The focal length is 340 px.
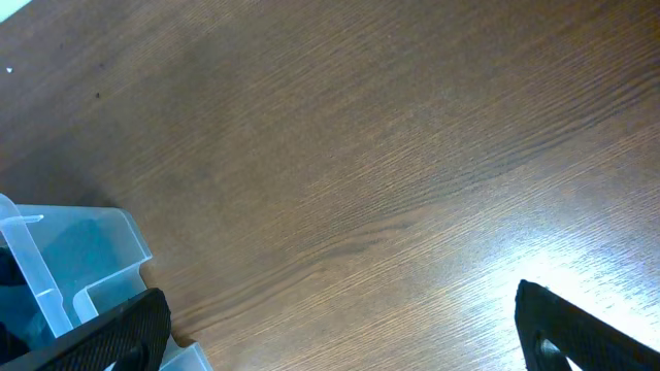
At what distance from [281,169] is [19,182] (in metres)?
0.31

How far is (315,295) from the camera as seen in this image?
1.107 feet

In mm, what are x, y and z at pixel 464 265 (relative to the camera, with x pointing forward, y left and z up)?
(319, -132, -78)

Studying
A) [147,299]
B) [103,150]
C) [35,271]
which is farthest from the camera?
[103,150]

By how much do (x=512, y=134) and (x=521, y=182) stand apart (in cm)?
4.6

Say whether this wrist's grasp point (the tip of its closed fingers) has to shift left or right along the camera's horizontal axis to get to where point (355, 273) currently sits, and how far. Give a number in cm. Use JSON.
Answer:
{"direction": "right", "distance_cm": 2.8}

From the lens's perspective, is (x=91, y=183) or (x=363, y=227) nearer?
(x=363, y=227)

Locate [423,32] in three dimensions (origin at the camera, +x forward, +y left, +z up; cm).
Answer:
(32.3, -9.3, 14.7)

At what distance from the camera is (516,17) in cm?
31.2

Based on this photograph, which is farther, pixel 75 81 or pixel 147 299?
pixel 75 81

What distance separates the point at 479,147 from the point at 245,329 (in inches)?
11.65

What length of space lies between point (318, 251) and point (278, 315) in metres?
0.08

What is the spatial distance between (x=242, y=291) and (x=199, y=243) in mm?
68

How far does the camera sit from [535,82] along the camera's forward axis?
31.0 centimetres

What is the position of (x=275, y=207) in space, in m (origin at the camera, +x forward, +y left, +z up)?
(0.342, 0.052, -0.024)

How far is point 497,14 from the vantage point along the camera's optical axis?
314 mm

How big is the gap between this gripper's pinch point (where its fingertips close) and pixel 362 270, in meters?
0.24

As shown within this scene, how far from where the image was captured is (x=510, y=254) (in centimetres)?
31.4

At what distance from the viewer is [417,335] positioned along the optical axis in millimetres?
325

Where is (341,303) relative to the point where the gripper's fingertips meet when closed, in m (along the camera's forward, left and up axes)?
(0.239, -0.015, -0.084)

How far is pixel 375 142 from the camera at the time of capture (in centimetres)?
32.9

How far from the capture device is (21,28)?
1.239 ft

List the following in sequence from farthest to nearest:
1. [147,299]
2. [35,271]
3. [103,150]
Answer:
[103,150]
[35,271]
[147,299]

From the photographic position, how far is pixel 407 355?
0.33m

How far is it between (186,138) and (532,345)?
35.0 cm

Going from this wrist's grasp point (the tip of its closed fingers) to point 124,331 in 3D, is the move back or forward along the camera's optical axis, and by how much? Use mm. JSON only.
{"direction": "back", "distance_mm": 23}

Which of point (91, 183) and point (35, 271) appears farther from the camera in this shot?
point (91, 183)
